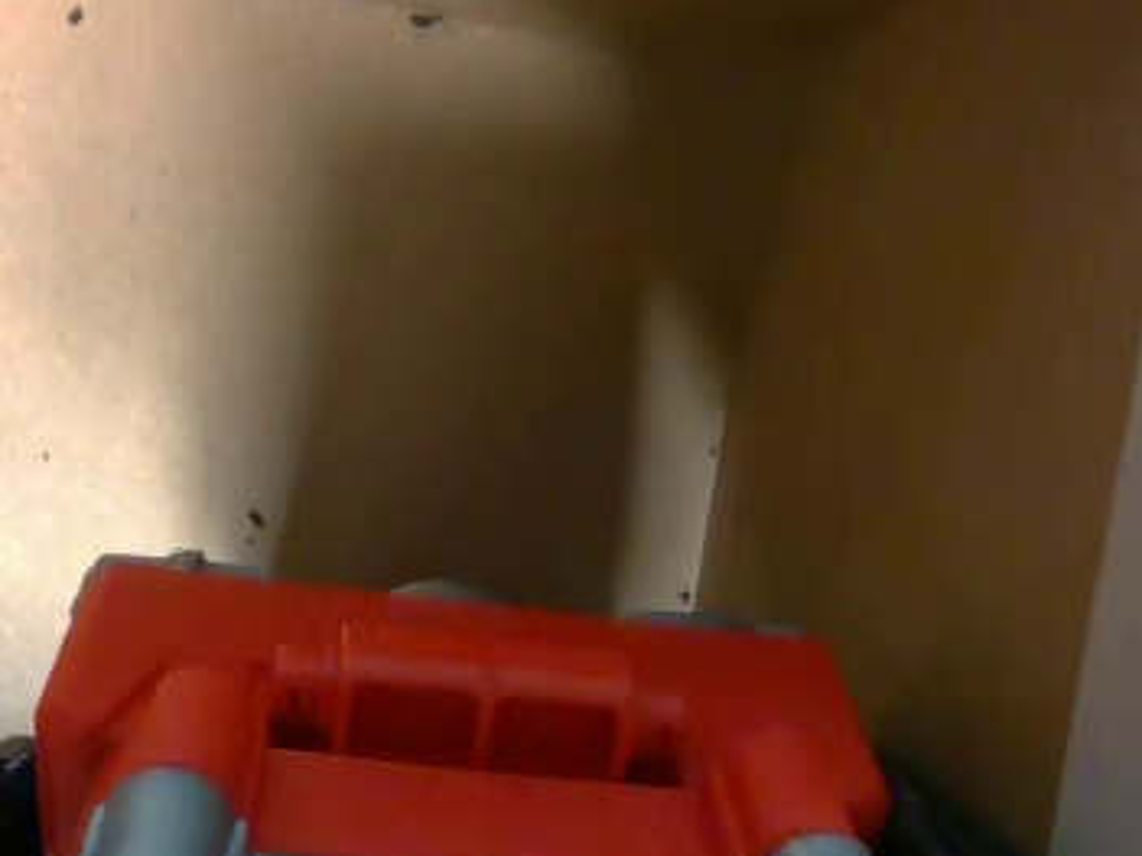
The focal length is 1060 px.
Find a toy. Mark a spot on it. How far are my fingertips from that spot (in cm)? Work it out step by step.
Where the fingertips would meet: at (430, 832), depth ≈ 9.5 cm
Toy: at (460, 776), depth ≈ 7.6 cm
Forward = object depth - fingertip depth = 7.6 - 9.5 = -1.9 cm
Right of the fingertips ≈ 0.2 cm
Down from the fingertips ≈ -1.1 cm
Straight-line distance = √(forward² + right² + down²) = √((-1.9)² + 0.2² + (-1.1)²) = 2.2 cm
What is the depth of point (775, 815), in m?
0.07
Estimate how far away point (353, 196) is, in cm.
16.5
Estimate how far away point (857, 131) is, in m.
0.14
